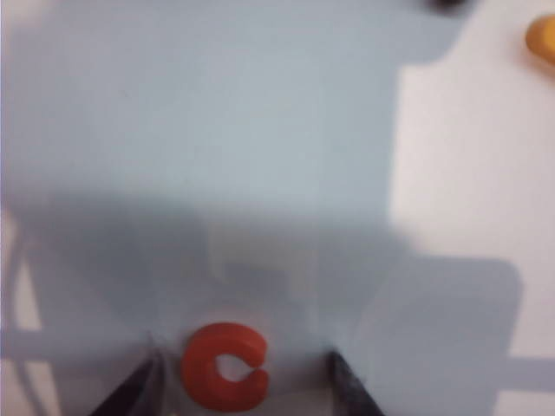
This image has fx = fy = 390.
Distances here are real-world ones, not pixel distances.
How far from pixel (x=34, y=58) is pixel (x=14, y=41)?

5 mm.

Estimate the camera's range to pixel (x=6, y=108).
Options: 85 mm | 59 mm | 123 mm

85 mm

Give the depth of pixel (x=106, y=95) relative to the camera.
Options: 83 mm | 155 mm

83 mm

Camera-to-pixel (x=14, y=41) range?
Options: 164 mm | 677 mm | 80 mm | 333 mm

80 mm

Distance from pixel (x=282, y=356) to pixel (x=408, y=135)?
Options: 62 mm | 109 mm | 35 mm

62 mm

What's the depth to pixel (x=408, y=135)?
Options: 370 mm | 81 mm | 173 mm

81 mm

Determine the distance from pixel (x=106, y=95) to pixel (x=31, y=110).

17 mm.

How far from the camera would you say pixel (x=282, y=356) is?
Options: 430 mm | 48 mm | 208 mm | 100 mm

100 mm

